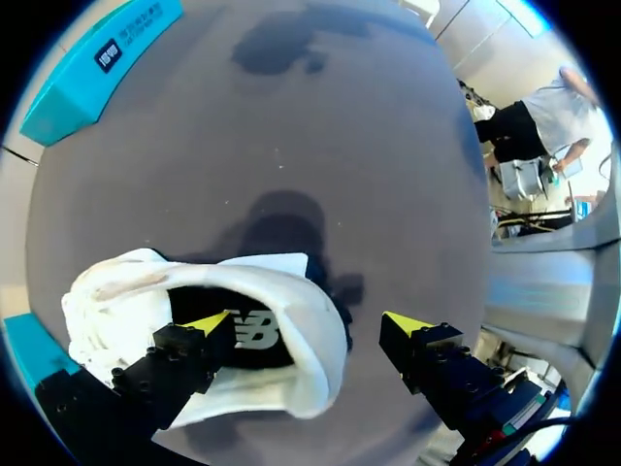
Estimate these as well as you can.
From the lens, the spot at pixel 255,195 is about 7.0 inches away.
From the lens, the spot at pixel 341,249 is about 7.3 inches away.
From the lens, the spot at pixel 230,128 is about 7.1 inches away.
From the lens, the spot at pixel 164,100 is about 6.7 inches away.
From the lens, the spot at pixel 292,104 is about 7.5 inches away.
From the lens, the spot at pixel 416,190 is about 8.0 inches away.
